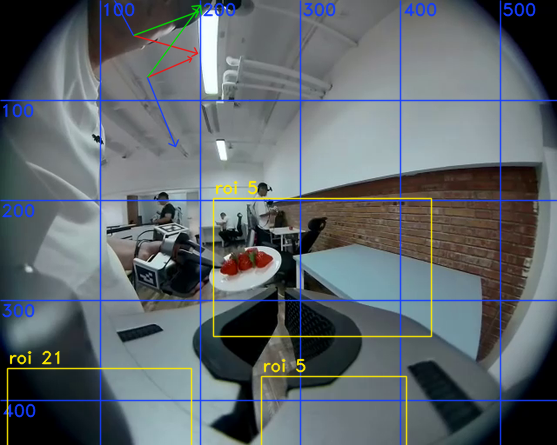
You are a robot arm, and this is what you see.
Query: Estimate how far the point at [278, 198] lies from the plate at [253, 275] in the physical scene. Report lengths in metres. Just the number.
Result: 3.21
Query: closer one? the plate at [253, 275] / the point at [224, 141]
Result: plate at [253, 275]
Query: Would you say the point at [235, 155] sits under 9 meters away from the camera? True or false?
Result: true
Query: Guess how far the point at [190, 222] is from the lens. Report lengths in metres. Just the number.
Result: 4.07
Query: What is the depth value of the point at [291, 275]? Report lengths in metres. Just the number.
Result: 1.69
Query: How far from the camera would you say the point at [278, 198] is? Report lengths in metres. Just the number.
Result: 3.37
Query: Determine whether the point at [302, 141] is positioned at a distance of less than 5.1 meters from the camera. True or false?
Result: true
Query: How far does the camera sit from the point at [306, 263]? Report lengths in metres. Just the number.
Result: 0.93
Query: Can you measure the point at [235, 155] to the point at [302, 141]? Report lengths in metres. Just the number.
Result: 2.90
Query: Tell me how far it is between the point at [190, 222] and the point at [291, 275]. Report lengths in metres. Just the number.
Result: 4.11
